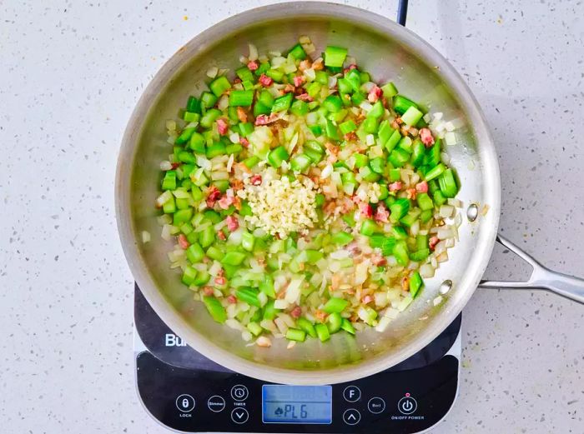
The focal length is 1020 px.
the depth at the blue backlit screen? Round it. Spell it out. Thirty-six inches.
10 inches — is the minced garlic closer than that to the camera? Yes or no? No.
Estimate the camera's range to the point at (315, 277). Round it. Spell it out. Thirty-six inches.
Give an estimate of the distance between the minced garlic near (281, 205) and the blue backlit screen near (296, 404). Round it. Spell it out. Seven inches.
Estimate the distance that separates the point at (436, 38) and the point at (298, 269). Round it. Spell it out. Ten inches.
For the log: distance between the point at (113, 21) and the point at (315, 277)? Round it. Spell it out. Twelve inches.
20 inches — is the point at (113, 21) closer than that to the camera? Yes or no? No.
